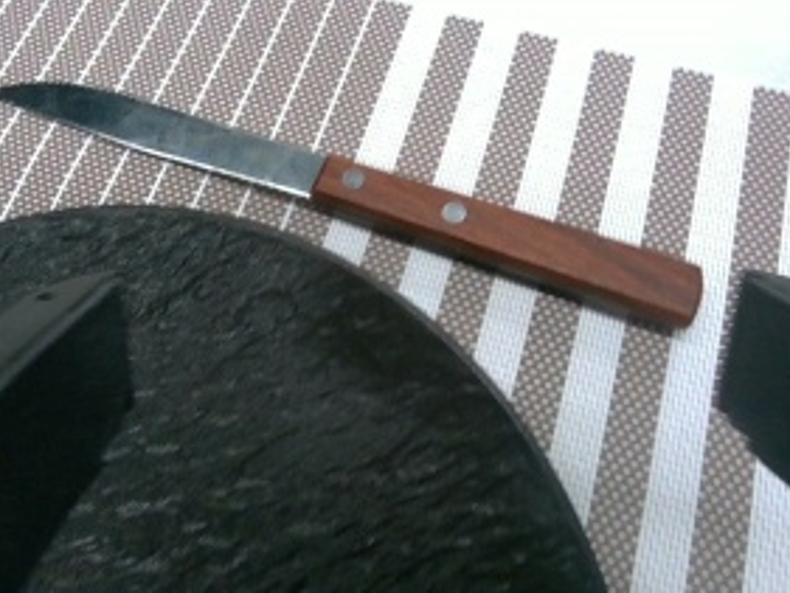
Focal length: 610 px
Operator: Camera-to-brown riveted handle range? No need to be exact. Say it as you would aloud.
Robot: fourteen centimetres
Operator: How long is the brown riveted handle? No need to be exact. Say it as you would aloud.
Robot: ten centimetres
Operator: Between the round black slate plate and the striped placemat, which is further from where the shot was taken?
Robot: the striped placemat
